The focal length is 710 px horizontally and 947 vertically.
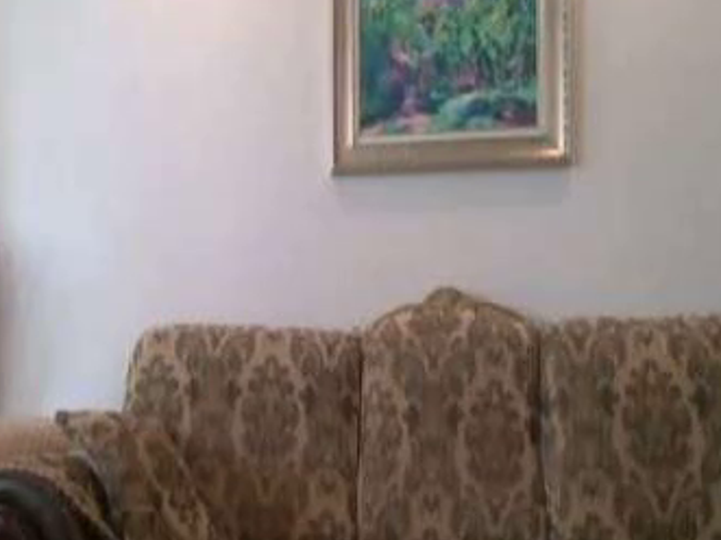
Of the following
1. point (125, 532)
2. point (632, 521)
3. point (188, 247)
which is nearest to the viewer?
point (125, 532)

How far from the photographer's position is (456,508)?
1.966 metres

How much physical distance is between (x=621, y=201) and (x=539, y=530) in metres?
0.895

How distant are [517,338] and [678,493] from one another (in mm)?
530

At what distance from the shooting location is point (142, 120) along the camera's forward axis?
255.7cm

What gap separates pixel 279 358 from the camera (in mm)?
2138

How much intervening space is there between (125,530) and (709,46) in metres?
2.096

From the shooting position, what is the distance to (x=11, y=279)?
254.9cm

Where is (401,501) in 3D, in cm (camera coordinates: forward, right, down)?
(198.8, 11.4, 49.7)

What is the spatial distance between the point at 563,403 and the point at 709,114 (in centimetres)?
92.3

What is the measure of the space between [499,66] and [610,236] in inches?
22.02

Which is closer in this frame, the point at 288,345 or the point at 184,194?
the point at 288,345

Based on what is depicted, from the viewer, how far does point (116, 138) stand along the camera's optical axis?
2.562 m

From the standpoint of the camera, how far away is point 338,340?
2166 millimetres

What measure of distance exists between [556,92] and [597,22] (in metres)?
0.222

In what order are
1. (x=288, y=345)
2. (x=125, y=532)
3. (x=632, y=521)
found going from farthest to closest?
(x=288, y=345), (x=632, y=521), (x=125, y=532)

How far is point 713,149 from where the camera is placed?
2349 mm

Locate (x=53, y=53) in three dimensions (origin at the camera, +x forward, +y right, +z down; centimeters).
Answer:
(261.8, -114.4, -60.0)

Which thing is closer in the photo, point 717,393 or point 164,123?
point 717,393

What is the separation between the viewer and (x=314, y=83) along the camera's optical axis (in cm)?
250.8

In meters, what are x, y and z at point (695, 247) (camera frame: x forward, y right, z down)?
(2.324, 1.068, -0.050)

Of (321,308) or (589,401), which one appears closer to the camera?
(589,401)

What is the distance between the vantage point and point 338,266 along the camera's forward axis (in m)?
2.436
